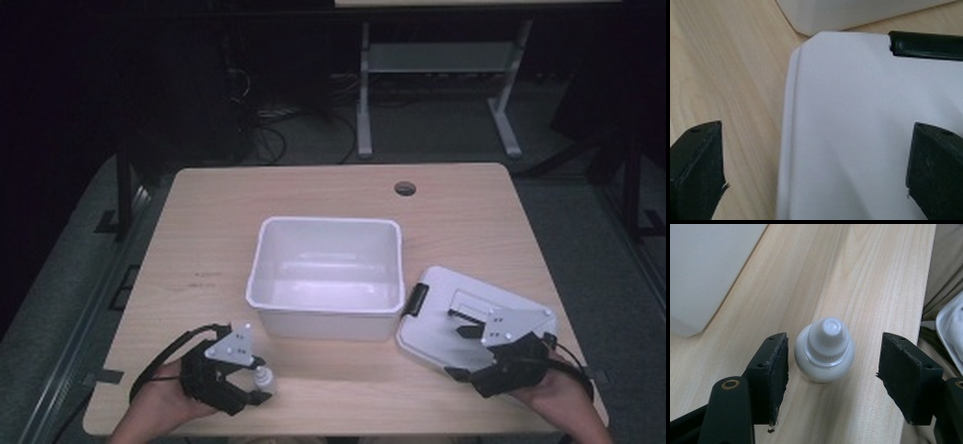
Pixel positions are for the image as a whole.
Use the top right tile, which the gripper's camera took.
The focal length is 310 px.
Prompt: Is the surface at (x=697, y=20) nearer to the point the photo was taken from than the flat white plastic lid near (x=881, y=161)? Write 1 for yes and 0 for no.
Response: 0

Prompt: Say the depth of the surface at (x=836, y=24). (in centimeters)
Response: 19.8 cm

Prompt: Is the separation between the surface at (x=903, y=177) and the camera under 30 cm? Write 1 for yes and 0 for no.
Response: 1

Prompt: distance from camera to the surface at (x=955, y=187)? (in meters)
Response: 0.080 m

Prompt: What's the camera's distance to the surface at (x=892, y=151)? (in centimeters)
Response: 14.3 cm

